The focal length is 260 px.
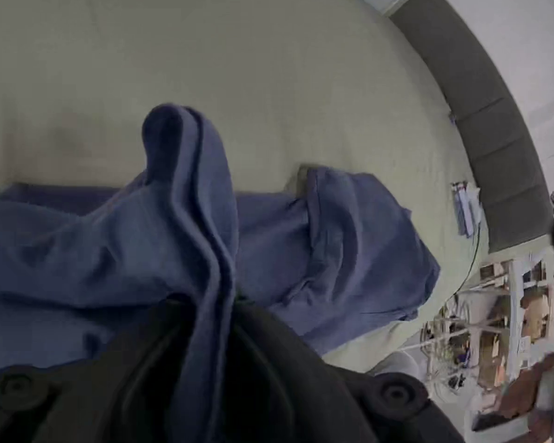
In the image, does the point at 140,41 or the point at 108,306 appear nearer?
the point at 108,306

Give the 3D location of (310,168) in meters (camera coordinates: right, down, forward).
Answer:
(0.035, -0.052, 0.266)

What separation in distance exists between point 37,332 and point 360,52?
665mm

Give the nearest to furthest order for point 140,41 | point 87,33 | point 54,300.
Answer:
point 54,300
point 87,33
point 140,41

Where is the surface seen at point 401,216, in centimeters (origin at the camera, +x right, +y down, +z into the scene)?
(16.1, -0.1, 32.3)

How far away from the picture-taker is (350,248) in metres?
0.256

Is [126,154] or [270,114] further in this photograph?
[270,114]

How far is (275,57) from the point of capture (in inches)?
11.57

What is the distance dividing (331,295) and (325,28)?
1.569 ft

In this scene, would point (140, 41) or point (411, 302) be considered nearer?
point (140, 41)

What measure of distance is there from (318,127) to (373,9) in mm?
1012

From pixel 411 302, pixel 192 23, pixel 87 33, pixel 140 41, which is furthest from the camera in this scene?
pixel 411 302

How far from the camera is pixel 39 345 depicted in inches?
3.77

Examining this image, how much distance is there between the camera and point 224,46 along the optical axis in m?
0.243

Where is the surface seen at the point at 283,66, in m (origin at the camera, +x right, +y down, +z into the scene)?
(0.017, -0.193, 0.297)

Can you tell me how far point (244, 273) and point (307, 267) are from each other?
0.219ft

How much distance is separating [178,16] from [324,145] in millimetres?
226

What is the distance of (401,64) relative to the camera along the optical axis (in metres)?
0.670

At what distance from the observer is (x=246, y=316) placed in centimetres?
8.7

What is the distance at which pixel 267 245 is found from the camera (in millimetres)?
211

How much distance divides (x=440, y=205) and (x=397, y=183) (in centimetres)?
22.4

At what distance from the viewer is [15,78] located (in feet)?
0.345

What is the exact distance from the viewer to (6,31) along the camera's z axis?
95 millimetres
